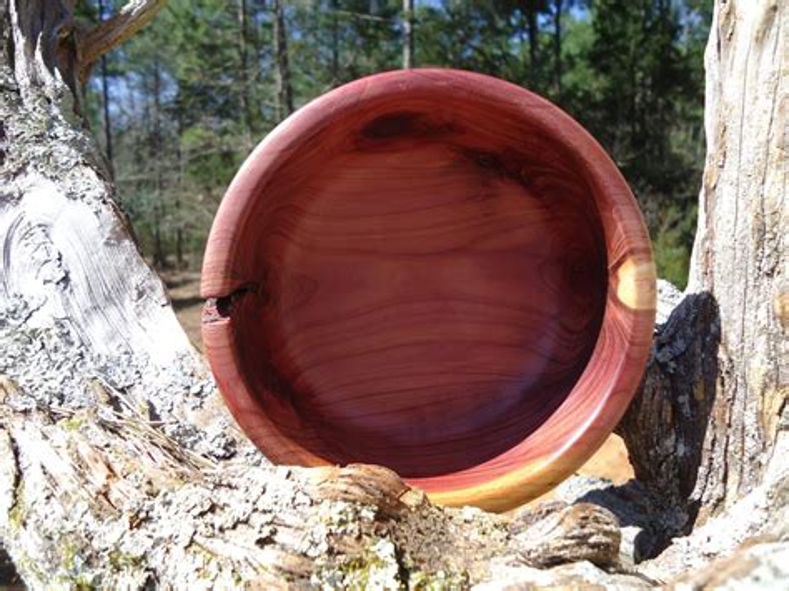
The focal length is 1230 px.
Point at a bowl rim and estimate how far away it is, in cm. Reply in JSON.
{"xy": [611, 332], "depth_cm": 52.5}
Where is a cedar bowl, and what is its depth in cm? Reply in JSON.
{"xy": [431, 287], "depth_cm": 57.7}
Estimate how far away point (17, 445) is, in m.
0.517
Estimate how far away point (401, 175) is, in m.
0.568
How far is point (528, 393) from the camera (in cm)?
57.1
